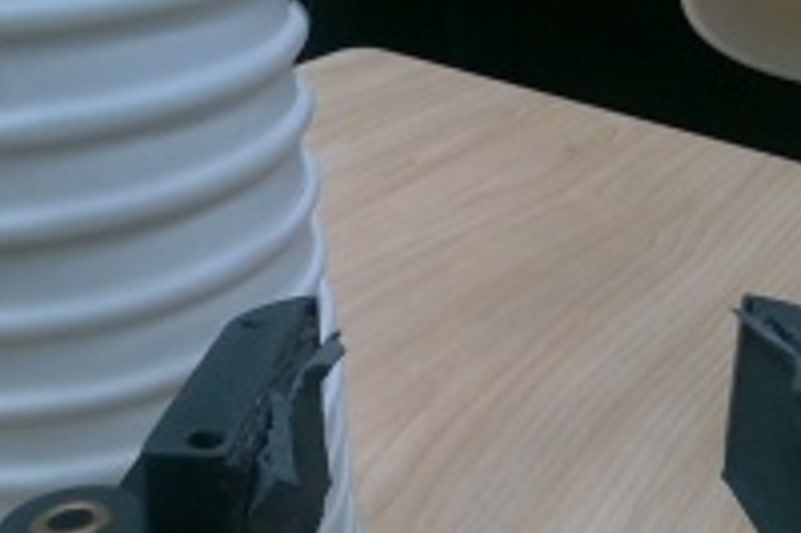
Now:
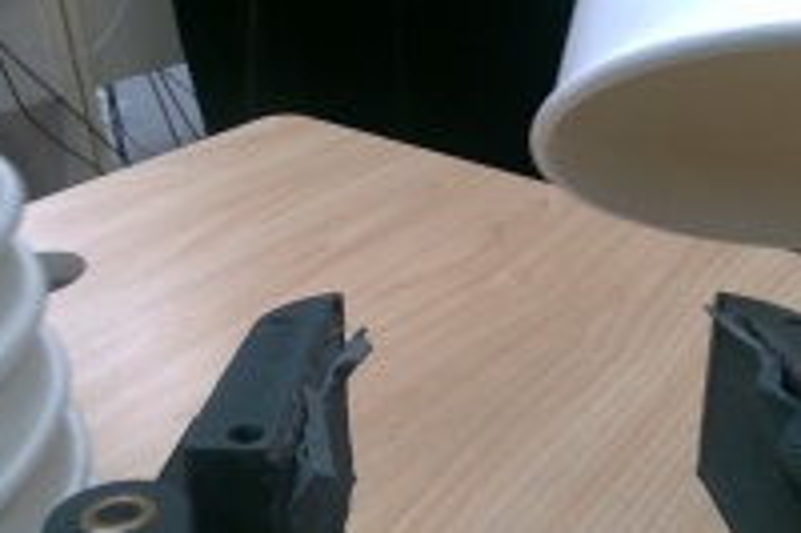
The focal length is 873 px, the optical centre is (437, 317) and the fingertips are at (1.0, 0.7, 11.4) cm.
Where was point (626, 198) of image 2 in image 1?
[751, 45]
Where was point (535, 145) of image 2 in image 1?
out of view
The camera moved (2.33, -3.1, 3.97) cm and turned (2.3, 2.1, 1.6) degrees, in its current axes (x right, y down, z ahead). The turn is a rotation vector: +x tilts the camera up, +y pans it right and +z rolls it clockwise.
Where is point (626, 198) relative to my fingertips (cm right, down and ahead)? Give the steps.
Same point in image 1: (751, 45)
Lens distortion: small
Without the rotation = (751, 45) rotated by (-2.3, -2.1, -1.6) degrees = (705, 78)
Parallax in y = 78 - 198 = -120 px
Pixels from centre = 78 - 317 = -239 px
Depth = (focal length * move down - pixels from centre * move ahead) / parallax = (873 * (-3.1) - (-239) * 3.97) / (-120) = (-2706.3 - (-948.83)) / (-120) = -1757.47 / (-120) = 14.6 cm
Right of the camera = (x - centre x) * depth / focal length = (626 - 437) * 14.6 / 873 = 3.2 cm
Down from the camera = (y - centre y) * depth / focal length = (198 - 317) * 14.6 / 873 = -2.0 cm
From the fingertips = (right, down, depth) - fingertips = (3.2, -2.0, 14.6) - (1.0, 0.7, 11.4) = (2.2, -2.7, 3.2) cm
If I closed now, would that point be between the fingertips? no
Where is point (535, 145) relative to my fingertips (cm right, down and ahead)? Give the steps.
Same point in image 1: out of view, so can't triangulate
Estimated depth: about 13.4 cm
Right of the camera = (x - centre x) * depth / focal length = (535 - 437) * 13.4 / 873 = 1.5 cm
Down from the camera = (y - centre y) * depth / focal length = (145 - 317) * 13.4 / 873 = -2.6 cm
From the fingertips = (right, down, depth) - fingertips = (1.5, -2.6, 13.4) - (1.0, 0.7, 11.4) = (0.5, -3.3, 2.0) cm
If I closed now, would that point be between the fingertips? no
